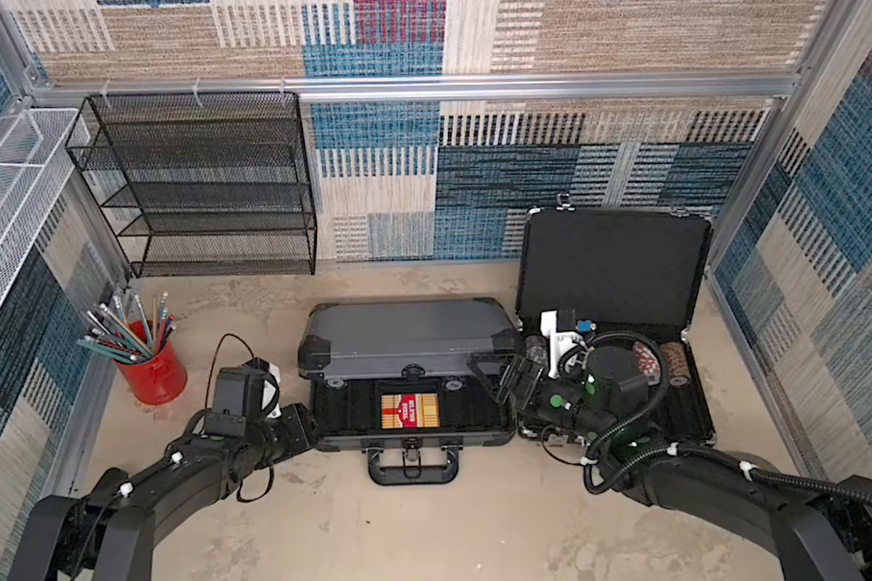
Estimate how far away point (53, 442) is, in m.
1.03
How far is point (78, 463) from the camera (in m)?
1.00
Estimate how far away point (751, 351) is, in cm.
114.0
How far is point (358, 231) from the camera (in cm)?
121.2
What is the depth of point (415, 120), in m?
1.03
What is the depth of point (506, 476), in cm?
94.1
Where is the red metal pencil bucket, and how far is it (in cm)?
(160, 378), 97.9 cm
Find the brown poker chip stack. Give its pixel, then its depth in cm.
(676, 372), 101.3 cm
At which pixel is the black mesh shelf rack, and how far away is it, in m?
(190, 184), 1.121 m
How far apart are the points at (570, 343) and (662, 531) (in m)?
0.34
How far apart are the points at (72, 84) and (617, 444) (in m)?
0.94
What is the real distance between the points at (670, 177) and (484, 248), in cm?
36.5
